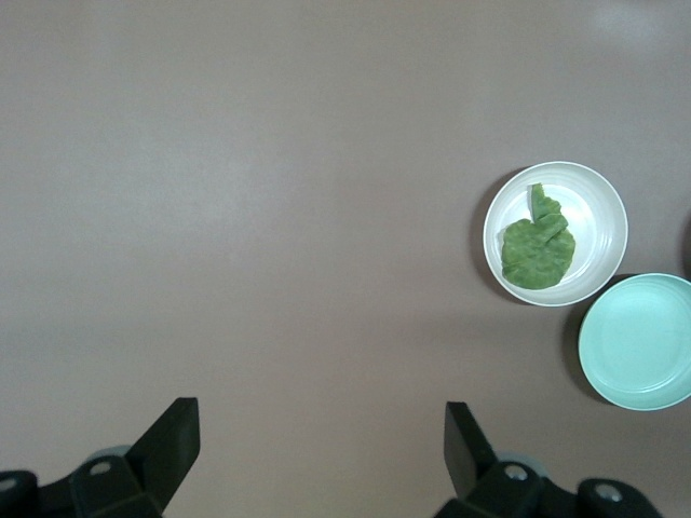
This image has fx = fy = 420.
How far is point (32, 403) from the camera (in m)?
0.614
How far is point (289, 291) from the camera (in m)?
0.599
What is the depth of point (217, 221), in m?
0.589
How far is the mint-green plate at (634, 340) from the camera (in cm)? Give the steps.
Physical span: about 19.3 cm
Edges: (634, 276), (634, 409)
Span in the image = 409 - 276 = 133 px
Distance = focal length * physical span / span in the image = 420 * 19.3 / 133 = 60.9 cm
